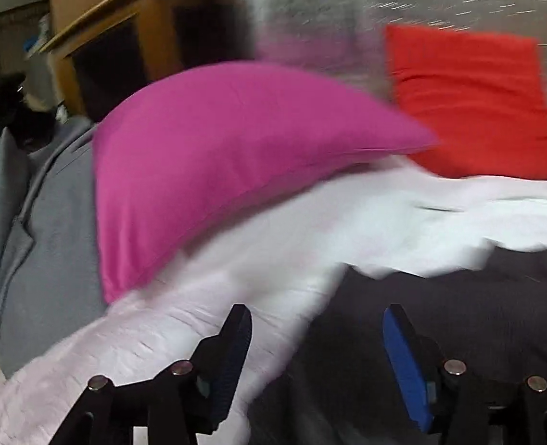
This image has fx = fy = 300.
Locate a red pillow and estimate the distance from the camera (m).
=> (475, 97), 0.45 meters
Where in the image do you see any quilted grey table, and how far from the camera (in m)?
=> not in this picture
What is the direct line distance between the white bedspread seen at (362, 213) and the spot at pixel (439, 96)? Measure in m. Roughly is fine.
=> about 0.36 meters
